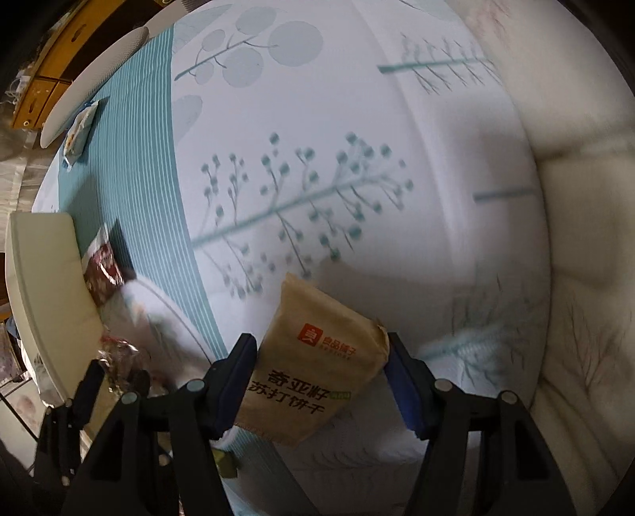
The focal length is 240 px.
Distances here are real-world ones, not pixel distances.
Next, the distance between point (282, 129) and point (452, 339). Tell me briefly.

The Euclidean distance from point (282, 129) to point (452, 339) measures 14.8cm.

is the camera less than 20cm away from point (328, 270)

Yes

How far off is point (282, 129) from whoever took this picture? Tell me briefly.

The camera depth at point (282, 129) is 11.0cm.

